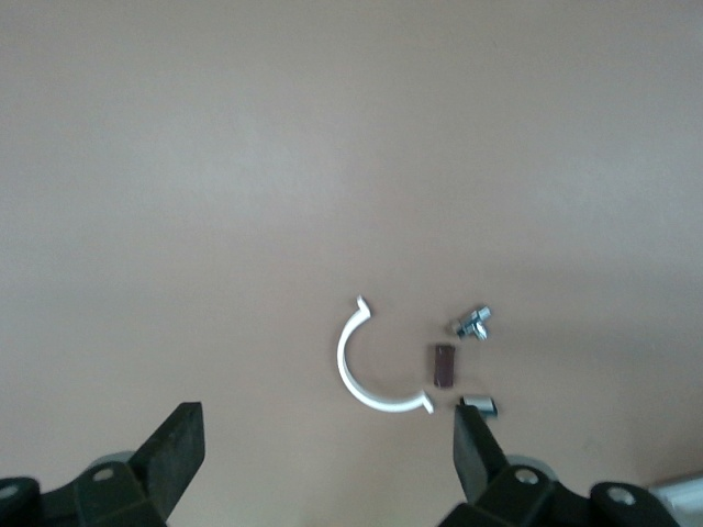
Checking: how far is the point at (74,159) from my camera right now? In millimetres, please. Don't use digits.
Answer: six hundred fifty-three millimetres
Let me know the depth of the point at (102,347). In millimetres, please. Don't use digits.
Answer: six hundred eighty-nine millimetres
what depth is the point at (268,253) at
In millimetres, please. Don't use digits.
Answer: six hundred forty-six millimetres
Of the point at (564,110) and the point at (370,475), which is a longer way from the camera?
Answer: the point at (370,475)
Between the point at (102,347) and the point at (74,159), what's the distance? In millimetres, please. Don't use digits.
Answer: three hundred one millimetres
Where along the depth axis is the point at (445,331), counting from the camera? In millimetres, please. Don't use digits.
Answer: six hundred thirty-eight millimetres
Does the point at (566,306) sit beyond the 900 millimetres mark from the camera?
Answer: no
